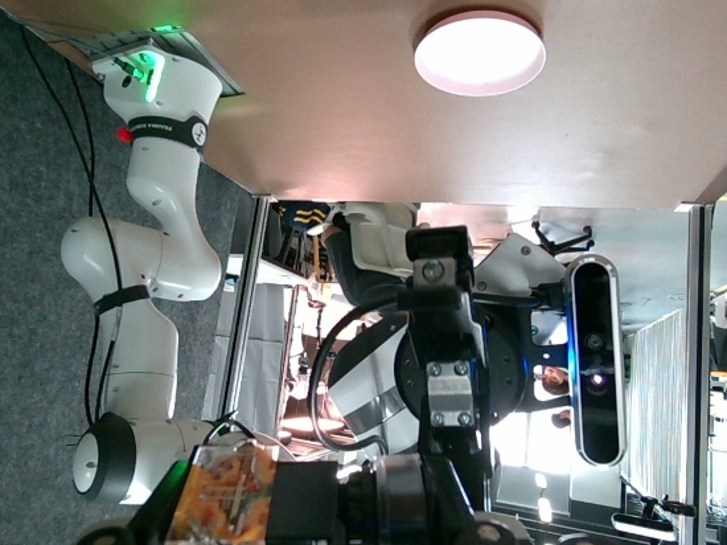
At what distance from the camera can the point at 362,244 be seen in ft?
7.144

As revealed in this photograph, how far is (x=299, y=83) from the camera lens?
0.918 m

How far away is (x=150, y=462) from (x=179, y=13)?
0.629 metres

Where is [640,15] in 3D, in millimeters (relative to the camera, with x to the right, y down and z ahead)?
(356, -330, 675)

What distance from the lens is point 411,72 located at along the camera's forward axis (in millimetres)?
848

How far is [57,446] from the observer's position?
0.998 metres

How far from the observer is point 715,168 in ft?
3.573

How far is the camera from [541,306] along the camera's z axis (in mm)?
312

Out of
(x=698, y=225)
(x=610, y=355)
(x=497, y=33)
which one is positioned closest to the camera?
(x=610, y=355)

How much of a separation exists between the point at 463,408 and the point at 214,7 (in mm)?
701

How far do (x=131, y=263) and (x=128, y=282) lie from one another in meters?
0.028

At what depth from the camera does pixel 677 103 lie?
864mm

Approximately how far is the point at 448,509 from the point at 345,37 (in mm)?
770

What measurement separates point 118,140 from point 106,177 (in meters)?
0.090

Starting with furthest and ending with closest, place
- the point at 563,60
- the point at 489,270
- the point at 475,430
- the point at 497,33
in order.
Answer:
the point at 563,60, the point at 497,33, the point at 489,270, the point at 475,430

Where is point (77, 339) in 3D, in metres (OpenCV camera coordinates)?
(-0.593, 0.138, 1.031)

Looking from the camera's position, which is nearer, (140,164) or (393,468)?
(393,468)

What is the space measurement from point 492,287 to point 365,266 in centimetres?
184.3

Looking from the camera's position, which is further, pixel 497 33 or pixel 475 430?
pixel 497 33

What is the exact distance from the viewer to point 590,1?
65.9 centimetres

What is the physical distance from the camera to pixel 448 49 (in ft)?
2.526

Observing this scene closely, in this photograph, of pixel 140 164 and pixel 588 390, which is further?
pixel 140 164

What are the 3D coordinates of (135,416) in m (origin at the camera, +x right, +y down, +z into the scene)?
(-0.299, 0.188, 0.654)
